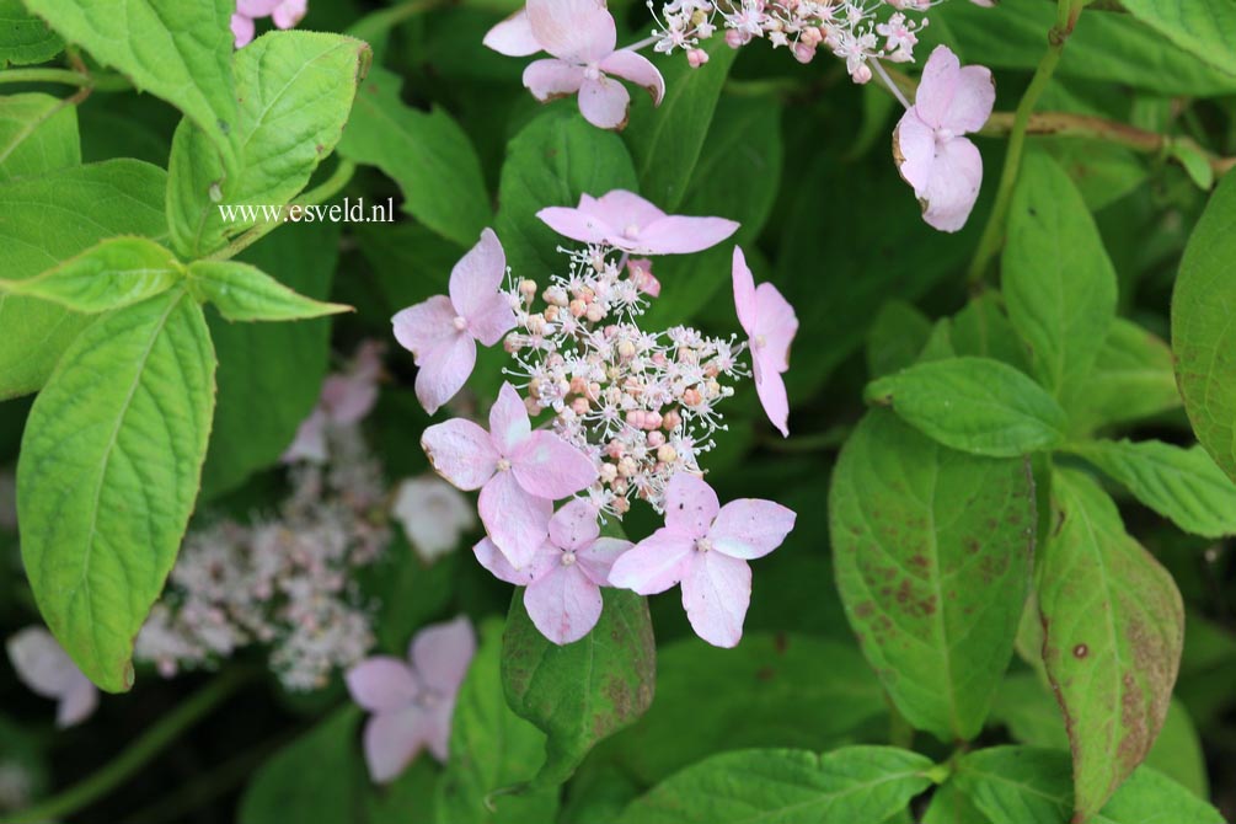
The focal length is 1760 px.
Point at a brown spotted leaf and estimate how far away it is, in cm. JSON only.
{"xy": [931, 567], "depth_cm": 28.9}
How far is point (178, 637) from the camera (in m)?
0.374
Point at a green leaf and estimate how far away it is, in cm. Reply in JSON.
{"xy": [113, 475], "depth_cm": 24.3}
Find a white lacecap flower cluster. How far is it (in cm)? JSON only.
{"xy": [620, 375], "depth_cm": 25.6}
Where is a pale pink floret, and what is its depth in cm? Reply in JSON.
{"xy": [766, 337], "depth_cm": 27.2}
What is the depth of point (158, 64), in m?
0.239
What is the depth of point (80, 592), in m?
0.244
